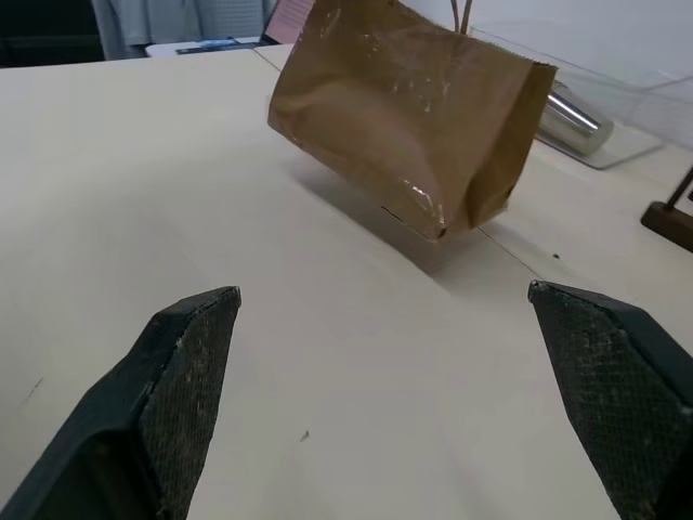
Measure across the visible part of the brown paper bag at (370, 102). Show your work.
True size ≈ 19.5 cm
Edge pixels: (285, 66), (522, 166)
Apparent size = √((522 - 285)² + (166 - 66)²) = 257 px
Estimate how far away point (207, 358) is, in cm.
8.1
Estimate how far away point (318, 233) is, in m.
0.34
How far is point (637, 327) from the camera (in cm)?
7.0
